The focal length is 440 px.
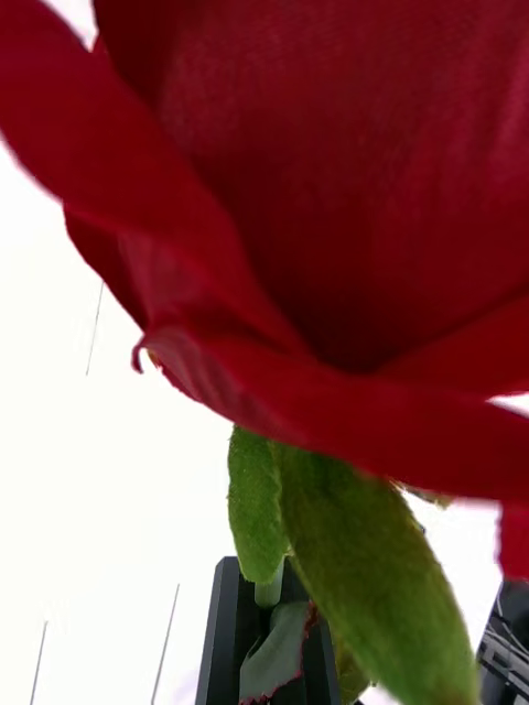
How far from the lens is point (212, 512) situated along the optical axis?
8.18 inches

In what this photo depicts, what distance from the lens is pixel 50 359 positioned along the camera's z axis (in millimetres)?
147

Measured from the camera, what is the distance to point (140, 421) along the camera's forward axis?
0.570ft

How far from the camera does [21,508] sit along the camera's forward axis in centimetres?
15.2

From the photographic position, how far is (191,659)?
22.9 cm

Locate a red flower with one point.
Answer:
(332, 176)

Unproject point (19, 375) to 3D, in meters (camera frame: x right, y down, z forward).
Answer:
(-0.079, 0.007, 0.142)

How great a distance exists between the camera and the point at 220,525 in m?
0.214

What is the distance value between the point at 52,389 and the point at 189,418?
59mm

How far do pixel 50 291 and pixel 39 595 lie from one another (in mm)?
119

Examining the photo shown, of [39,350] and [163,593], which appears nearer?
[39,350]

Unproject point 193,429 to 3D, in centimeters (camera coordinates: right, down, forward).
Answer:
(-2.9, 3.3, 19.1)

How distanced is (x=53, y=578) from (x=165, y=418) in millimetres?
76

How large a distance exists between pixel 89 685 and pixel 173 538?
7.5 centimetres

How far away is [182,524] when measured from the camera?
7.90 inches

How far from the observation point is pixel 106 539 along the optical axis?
178 millimetres

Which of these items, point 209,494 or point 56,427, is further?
point 209,494
